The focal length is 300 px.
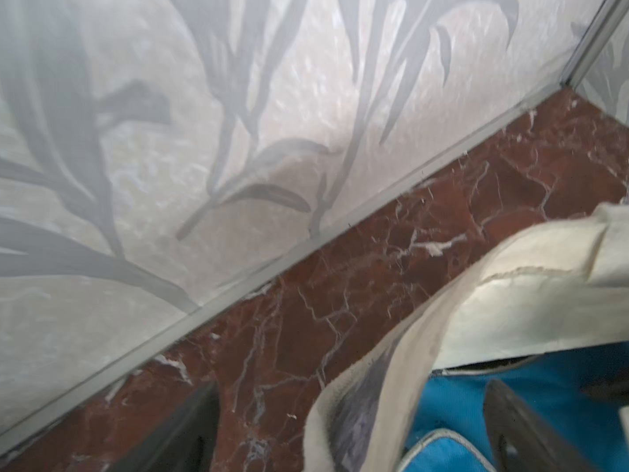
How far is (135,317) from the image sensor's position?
0.406 metres

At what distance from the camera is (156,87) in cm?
23.0

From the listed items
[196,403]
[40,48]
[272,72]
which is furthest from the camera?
[272,72]

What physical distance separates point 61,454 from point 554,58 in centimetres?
92.6

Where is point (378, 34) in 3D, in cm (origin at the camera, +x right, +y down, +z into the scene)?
(6.5, -19.0, 28.6)

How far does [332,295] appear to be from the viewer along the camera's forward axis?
0.418 m

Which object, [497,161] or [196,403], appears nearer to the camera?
[196,403]

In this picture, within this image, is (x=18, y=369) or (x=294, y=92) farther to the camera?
(x=18, y=369)

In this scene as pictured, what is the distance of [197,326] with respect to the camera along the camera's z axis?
17.11 inches

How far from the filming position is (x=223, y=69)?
243 millimetres

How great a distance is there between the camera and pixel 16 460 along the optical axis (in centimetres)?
39.9

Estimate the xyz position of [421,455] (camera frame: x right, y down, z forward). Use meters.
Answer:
(0.067, 0.126, 0.178)

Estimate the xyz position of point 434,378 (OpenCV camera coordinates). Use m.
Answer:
(0.086, 0.095, 0.205)

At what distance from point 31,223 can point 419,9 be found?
15.30 inches

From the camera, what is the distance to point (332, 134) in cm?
35.5

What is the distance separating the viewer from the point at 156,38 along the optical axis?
208 millimetres

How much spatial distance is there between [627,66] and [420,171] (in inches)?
16.96

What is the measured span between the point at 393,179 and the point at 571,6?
0.376m

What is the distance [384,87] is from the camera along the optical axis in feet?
1.122

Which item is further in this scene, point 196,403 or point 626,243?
point 626,243

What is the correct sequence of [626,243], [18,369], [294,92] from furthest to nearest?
[18,369] → [294,92] → [626,243]

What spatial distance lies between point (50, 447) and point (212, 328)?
0.209 meters

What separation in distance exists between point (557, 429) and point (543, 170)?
1.367 ft
